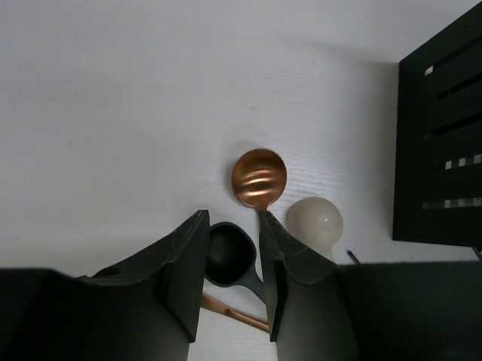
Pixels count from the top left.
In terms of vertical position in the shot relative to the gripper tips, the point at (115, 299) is further down.
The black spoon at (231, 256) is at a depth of 23.3 centimetres.
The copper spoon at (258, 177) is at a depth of 24.0 centimetres.
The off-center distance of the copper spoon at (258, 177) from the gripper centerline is 1.9 centimetres right.
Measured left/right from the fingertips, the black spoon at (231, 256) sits 0.3 centimetres left.
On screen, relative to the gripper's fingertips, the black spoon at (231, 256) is lower.
